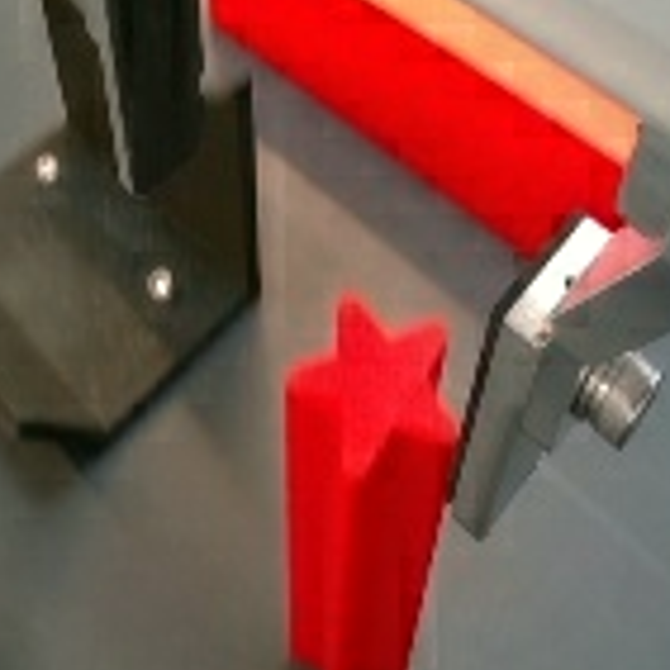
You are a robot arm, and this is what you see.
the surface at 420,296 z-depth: 29.9 cm
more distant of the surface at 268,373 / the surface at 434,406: the surface at 268,373
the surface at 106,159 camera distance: 32.0 cm
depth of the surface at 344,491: 14.0 cm
